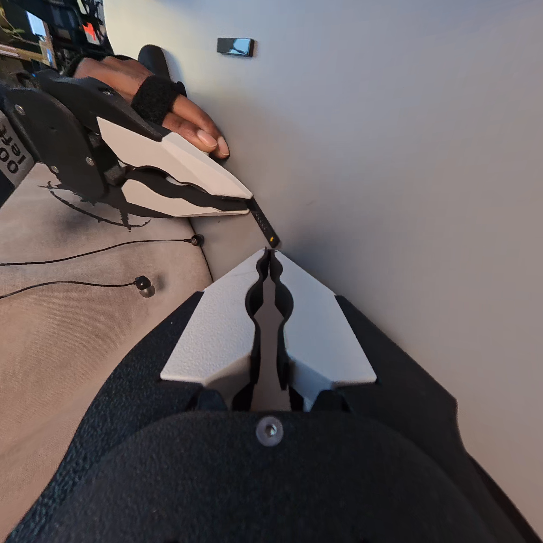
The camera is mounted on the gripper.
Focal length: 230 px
How far is the spot at pixel (232, 153) from where the picture was taken? No need to be exact. 7 inches
In this picture, how far from the camera is the spot at pixel (536, 471)? No need to be exact. 3 inches
For this image, determine the depth of the spot at pixel (273, 176). No need to be exact. 6 inches
How far would I have to move to get from the spot at pixel (273, 176) to the spot at pixel (159, 361) in a straight line? No need to be exact. 5 inches
